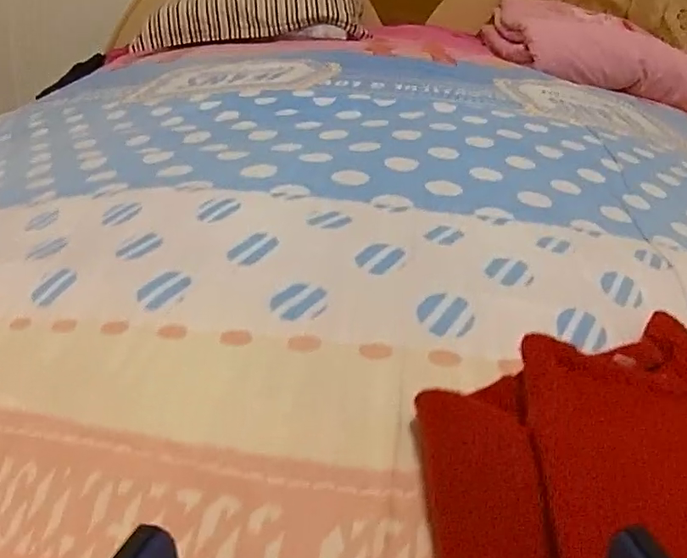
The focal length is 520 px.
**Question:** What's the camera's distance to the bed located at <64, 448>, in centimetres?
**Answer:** I'd estimate 17.9 cm.

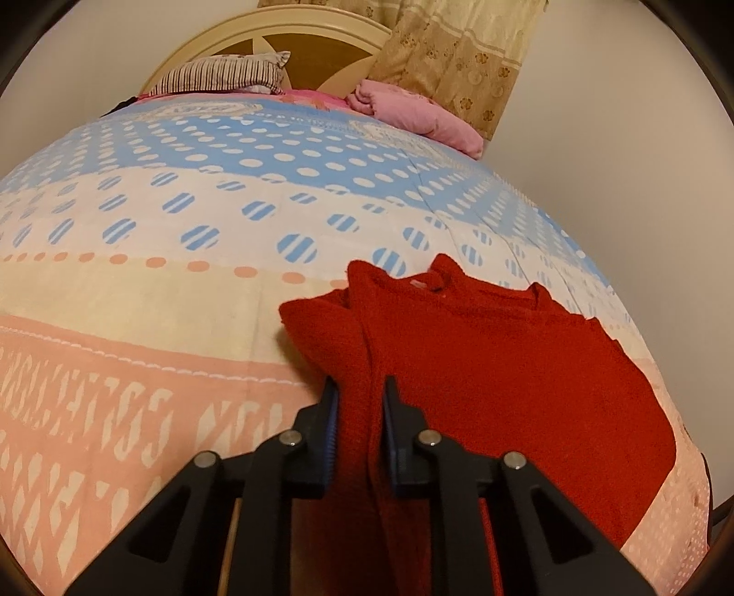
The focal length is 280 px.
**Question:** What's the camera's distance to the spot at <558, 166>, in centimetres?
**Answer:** I'd estimate 132.8 cm.

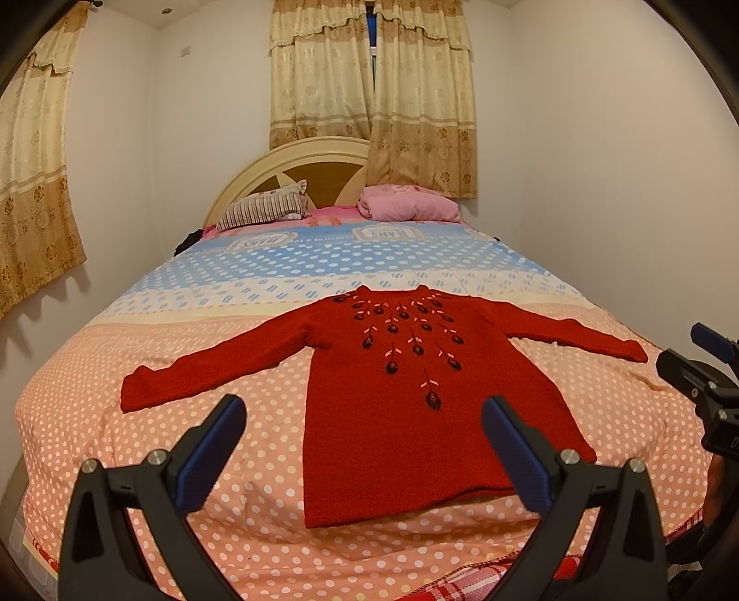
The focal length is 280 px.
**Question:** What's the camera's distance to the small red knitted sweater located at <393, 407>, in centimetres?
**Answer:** I'd estimate 34.1 cm.

